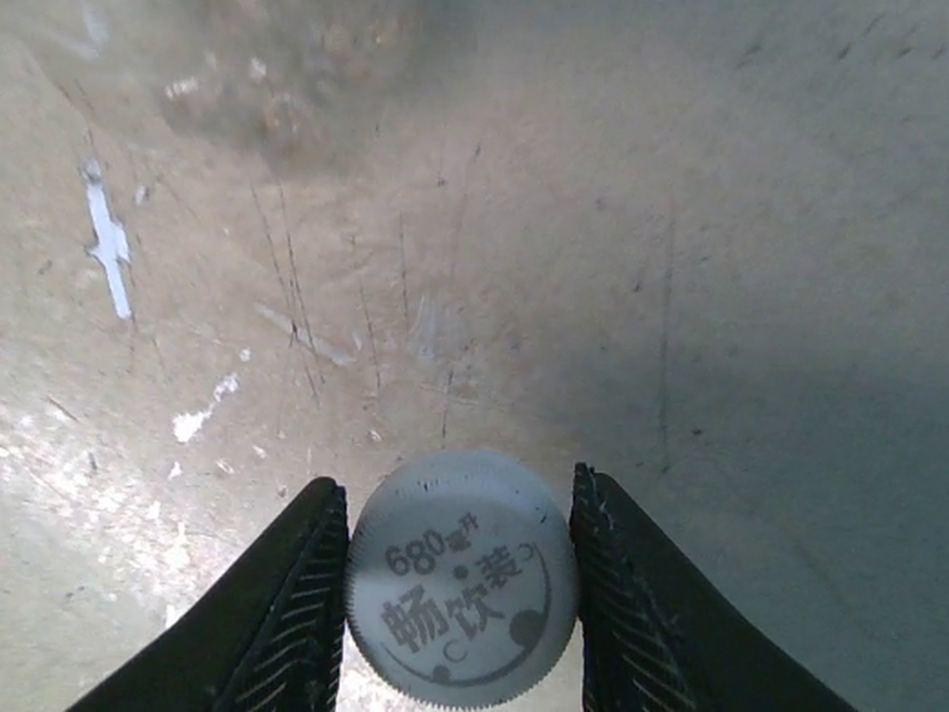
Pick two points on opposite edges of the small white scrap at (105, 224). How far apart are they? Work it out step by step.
True size ≈ 3.2 cm
Edge pixels: (101, 171), (113, 307)
Apparent size = √((113 − 101)² + (307 − 171)²) = 137 px
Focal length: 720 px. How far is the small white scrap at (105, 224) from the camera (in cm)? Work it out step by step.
Distance = focal length × true size ÷ apparent size = 720 × 3.2 ÷ 137 = 16.8 cm
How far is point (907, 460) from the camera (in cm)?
15.8
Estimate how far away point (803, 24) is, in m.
0.169
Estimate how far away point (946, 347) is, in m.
0.160
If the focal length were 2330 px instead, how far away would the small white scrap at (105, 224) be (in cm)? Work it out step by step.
Distance = focal length × true size ÷ apparent size = 2330 × 3.2 ÷ 137 = 54.4 cm
